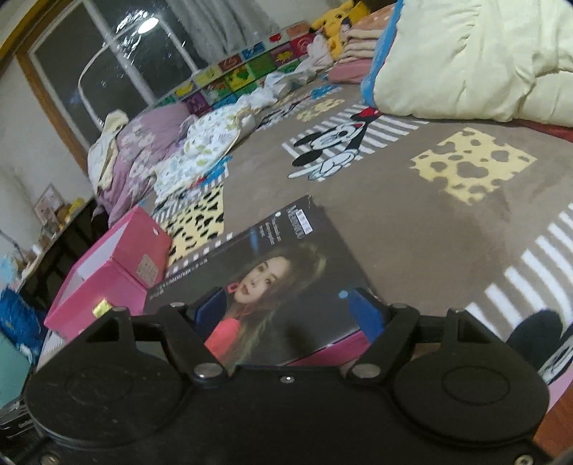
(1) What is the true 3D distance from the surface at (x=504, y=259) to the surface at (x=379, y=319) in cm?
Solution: 16.5 centimeters
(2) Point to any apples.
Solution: not in frame
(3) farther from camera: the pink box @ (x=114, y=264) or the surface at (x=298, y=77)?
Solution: the surface at (x=298, y=77)
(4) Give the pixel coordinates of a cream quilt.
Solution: (x=465, y=60)
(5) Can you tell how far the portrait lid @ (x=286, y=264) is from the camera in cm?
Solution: 26.0 centimeters
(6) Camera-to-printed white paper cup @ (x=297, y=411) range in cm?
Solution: not found
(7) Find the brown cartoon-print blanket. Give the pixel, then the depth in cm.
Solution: (x=429, y=200), 26.5 centimeters
